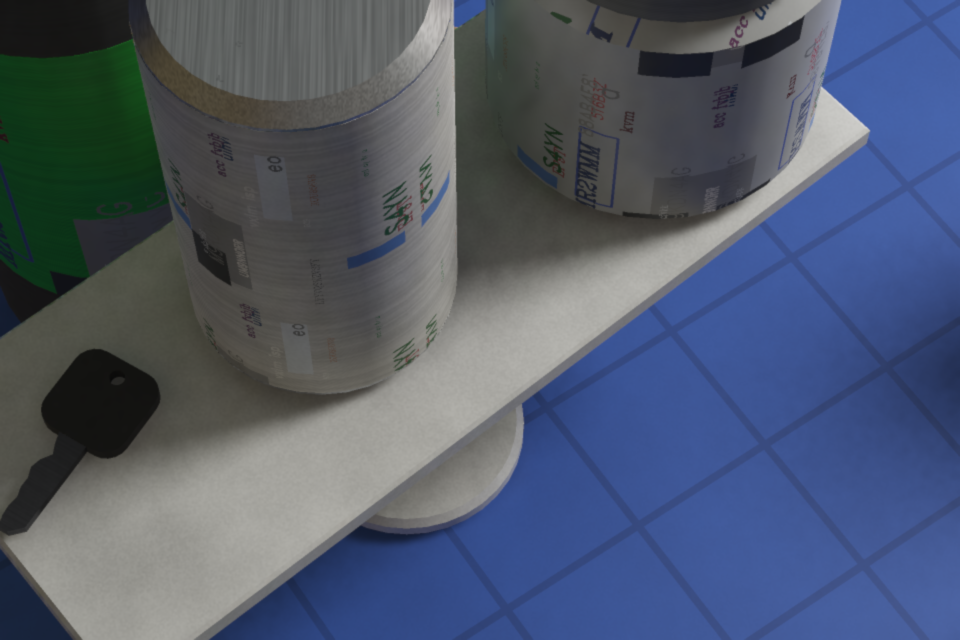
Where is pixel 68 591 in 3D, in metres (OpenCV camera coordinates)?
(-0.095, 0.063, 0.522)

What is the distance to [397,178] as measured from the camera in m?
0.472

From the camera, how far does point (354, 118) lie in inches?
17.50

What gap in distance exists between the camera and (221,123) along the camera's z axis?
445 millimetres

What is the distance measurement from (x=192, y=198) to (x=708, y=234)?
0.484 ft

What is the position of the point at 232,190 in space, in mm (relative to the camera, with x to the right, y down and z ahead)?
(-51, -27, 467)

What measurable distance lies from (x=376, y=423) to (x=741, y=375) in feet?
0.501

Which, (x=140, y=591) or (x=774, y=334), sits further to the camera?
(x=774, y=334)

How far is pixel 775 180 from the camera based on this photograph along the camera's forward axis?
1.892ft

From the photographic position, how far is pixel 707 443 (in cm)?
64.6

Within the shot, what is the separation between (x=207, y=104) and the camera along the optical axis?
444mm

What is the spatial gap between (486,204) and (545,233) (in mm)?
17

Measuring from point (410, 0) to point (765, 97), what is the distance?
111 millimetres

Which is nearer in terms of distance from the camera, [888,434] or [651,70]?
[651,70]

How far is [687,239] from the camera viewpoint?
1.864ft

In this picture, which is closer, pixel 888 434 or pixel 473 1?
pixel 888 434

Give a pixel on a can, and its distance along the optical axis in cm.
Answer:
(308, 178), 45.8 cm

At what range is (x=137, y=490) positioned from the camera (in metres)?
0.534
